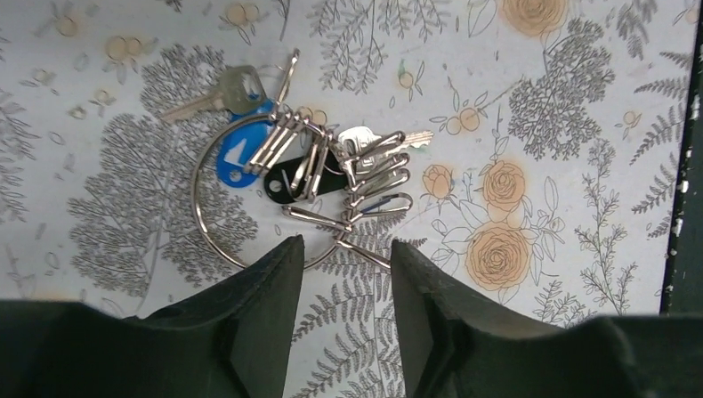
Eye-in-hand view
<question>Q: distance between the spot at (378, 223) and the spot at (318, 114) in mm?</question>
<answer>67 millimeters</answer>
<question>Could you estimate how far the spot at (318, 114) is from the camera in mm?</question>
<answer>202 millimeters</answer>
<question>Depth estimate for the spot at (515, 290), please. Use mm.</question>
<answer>223 millimeters</answer>
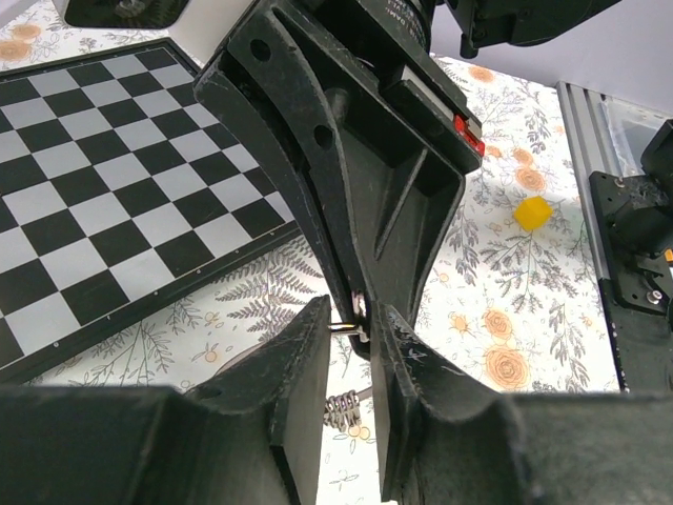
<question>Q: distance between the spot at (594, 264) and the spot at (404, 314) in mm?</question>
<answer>403 millimeters</answer>
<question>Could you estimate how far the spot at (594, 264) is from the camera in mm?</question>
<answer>476 millimeters</answer>
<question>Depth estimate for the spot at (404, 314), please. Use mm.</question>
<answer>164 millimeters</answer>
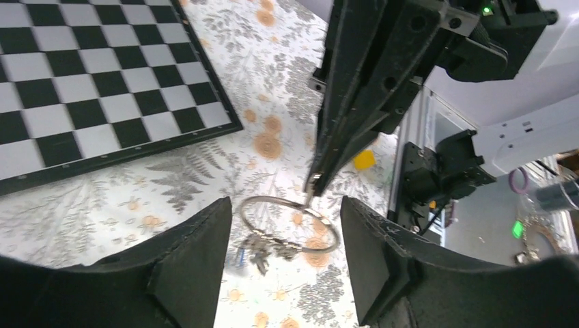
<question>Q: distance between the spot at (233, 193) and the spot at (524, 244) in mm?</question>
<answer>654 millimeters</answer>
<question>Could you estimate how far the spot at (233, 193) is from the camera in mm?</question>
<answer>395 millimeters</answer>
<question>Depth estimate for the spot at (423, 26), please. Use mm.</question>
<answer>150 millimeters</answer>
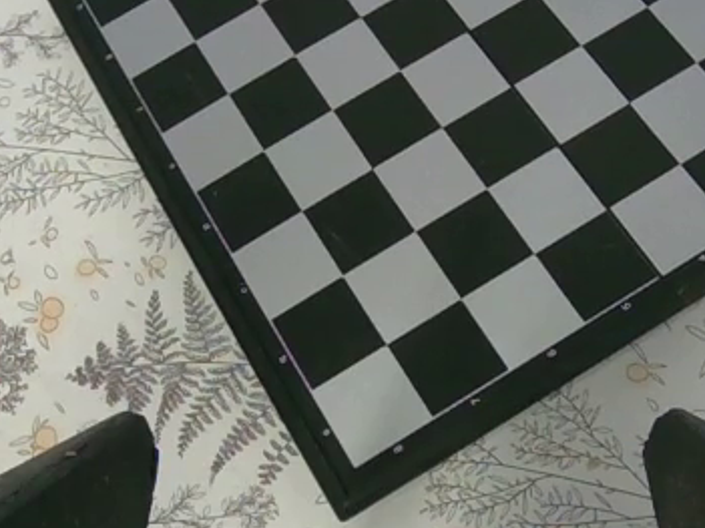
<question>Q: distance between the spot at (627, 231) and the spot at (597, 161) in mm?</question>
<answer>34 millimeters</answer>
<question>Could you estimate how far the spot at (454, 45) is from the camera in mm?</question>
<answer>397 millimeters</answer>
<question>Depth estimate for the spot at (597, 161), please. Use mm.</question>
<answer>365 millimeters</answer>
